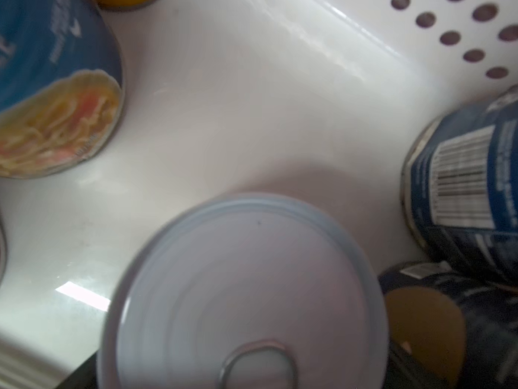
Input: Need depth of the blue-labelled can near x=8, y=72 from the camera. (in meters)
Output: approx. 0.059 meters
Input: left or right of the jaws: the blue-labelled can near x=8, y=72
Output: left
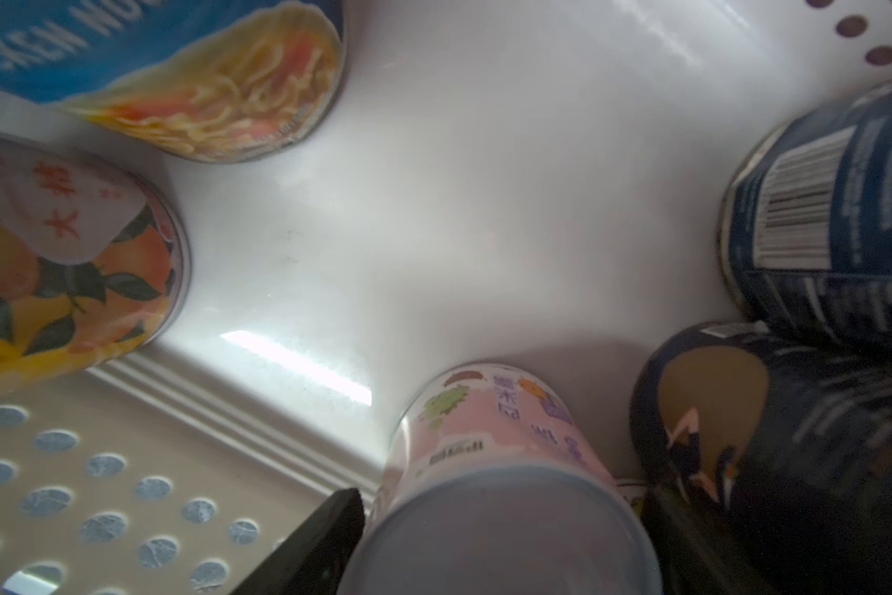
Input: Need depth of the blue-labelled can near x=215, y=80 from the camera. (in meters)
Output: approx. 0.078 meters
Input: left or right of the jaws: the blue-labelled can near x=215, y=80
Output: left
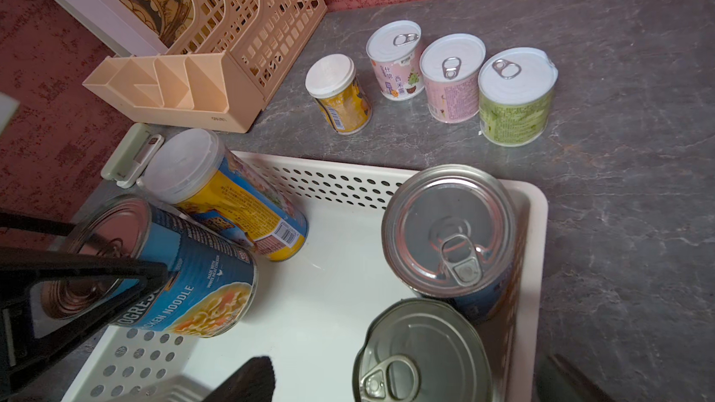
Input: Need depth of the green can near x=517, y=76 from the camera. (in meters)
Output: approx. 0.293 meters
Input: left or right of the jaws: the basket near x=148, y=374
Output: left
